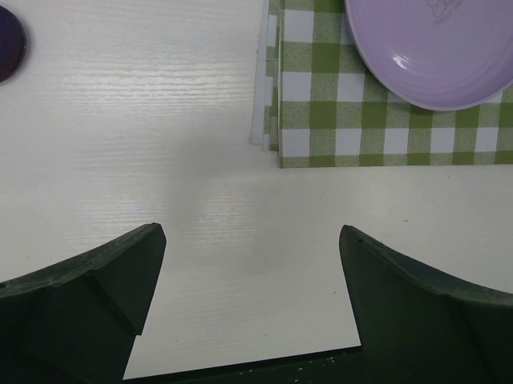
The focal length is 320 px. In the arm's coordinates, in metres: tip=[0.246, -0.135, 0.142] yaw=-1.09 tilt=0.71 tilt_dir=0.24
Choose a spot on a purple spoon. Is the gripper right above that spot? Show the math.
Purple spoon: pixel (13, 39)
Spot straight below the gripper: (227, 183)
Error right in the picture ≈ -0.145 m
Error up in the picture ≈ 0.107 m
Picture right, in the arm's axes = (cos(yaw), sin(yaw)) = (cos(-1.09), sin(-1.09)) = (0.462, -0.887)
Picture up, in the arm's axes = (-sin(yaw), cos(yaw)) = (0.887, 0.462)
Move = error right × picture right + error up × picture up = -0.145 × (0.462, -0.887) + 0.107 × (0.887, 0.462) = (0.028, 0.178) m
New position = tip + move = (0.246, -0.135) + (0.028, 0.178) = (0.274, 0.043) m
Length of the move = √(0.028² + 0.178²) = 0.180 m
Lined up (within 0.02 m)? 0.180 ≥ 0.02, so no
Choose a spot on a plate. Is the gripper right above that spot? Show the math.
Plate: pixel (441, 54)
Spot straight below the gripper: (227, 183)
Error right in the picture ≈ 0.195 m
Error up in the picture ≈ 0.115 m
Picture right, in the arm's axes = (cos(yaw), sin(yaw)) = (cos(-1.09), sin(-1.09)) = (0.462, -0.887)
Picture up, in the arm's axes = (-sin(yaw), cos(yaw)) = (0.887, 0.462)
Move = error right × picture right + error up × picture up = 0.195 × (0.462, -0.887) + 0.115 × (0.887, 0.462) = (0.192, -0.120) m
New position = tip + move = (0.246, -0.135) + (0.192, -0.120) = (0.438, -0.255) m
Length of the move = √(0.192² + (-0.120)²) = 0.226 m
Lined up (within 0.02 m)? 0.226 ≥ 0.02, so no
